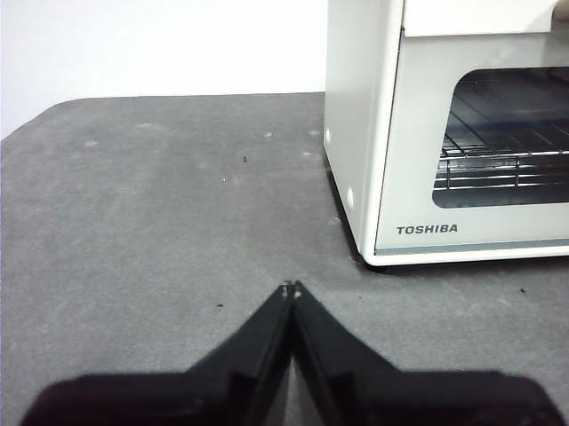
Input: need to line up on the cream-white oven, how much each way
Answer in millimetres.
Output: right by 86 millimeters, up by 44 millimeters
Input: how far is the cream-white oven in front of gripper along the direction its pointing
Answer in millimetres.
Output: 127 millimeters
